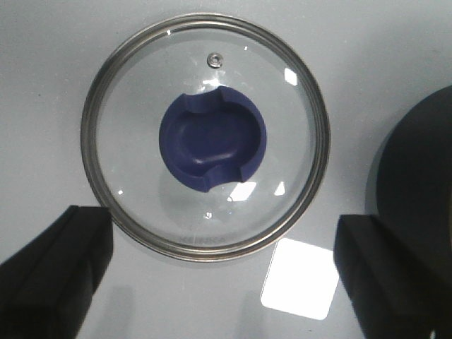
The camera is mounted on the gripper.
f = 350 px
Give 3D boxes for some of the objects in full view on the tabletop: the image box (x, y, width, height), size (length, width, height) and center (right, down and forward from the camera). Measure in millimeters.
glass pot lid: [81, 13, 249, 248]; [172, 171, 54]; [-9, -20, 224] mm

